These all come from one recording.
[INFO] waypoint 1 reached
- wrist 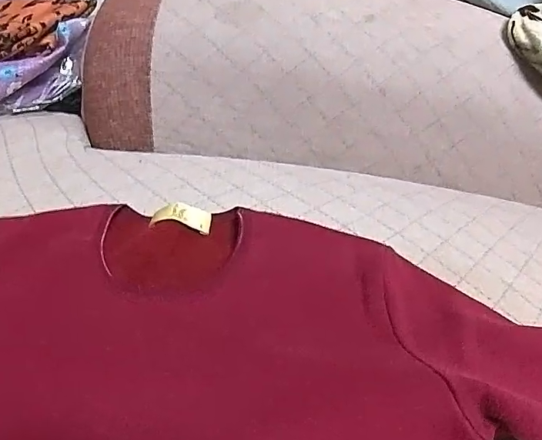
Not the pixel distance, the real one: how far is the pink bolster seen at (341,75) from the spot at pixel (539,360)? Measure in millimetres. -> Looks like 345 mm.
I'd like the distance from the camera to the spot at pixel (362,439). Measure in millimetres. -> 203 mm, roughly.
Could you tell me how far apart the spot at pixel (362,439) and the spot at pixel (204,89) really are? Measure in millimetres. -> Best guess: 399 mm.
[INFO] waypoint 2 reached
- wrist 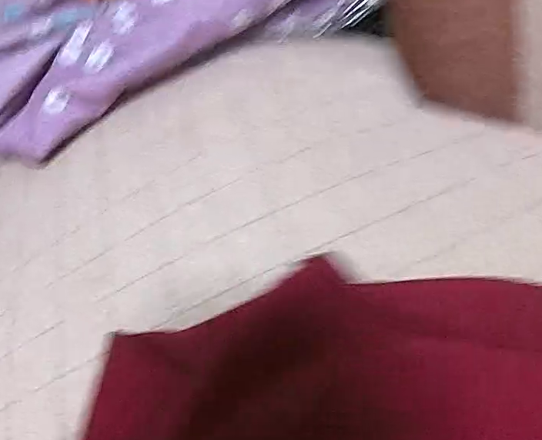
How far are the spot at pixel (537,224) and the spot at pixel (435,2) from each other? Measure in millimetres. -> I get 176 mm.
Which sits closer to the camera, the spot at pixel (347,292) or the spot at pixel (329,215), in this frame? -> The nearer one is the spot at pixel (347,292).
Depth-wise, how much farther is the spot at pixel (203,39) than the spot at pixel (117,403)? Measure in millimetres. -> About 184 mm.
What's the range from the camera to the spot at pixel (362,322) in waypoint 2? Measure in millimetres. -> Roughly 173 mm.
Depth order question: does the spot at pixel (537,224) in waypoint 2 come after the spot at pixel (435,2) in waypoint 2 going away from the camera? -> No
